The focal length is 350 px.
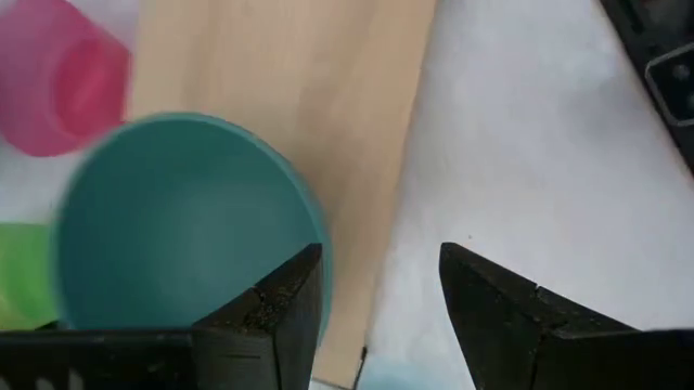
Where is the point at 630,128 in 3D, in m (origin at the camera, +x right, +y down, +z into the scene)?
(0.187, -0.047, 0.232)

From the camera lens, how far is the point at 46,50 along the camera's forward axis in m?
0.282

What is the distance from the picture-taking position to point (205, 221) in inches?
8.62

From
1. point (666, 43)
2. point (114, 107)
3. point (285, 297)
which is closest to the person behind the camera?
point (285, 297)

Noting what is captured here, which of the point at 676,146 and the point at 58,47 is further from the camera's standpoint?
the point at 58,47

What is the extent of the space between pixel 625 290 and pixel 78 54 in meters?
0.456

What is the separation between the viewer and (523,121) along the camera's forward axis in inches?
9.58

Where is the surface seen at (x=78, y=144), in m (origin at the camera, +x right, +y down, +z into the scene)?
(-0.214, -0.043, 0.274)

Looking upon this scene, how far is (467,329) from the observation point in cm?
8.6

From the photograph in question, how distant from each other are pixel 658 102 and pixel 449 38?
0.139 m

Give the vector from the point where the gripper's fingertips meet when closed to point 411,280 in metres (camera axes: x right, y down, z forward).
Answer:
(0.037, 0.043, 0.156)

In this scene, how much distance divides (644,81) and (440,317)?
21.0 centimetres

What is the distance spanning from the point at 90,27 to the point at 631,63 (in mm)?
390

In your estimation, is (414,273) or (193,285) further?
(414,273)

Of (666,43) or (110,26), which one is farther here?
(110,26)

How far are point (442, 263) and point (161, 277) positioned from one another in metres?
0.178

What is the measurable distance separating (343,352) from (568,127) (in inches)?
8.52

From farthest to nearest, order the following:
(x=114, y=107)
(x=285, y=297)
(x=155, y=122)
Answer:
(x=114, y=107) > (x=155, y=122) > (x=285, y=297)

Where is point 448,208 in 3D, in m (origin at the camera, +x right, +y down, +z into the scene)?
(0.072, 0.007, 0.257)

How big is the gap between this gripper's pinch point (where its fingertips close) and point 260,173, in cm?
11.9

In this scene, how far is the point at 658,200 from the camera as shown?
23.3 cm

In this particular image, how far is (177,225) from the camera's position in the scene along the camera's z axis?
214 mm

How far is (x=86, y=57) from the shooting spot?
28.6cm

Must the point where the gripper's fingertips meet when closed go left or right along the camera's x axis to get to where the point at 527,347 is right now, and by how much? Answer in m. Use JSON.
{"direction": "right", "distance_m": 0.022}

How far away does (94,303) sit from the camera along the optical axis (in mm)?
182

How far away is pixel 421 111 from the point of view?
0.829ft

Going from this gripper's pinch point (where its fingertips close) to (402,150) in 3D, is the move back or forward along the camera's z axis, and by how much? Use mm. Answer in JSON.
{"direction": "forward", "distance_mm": 109}
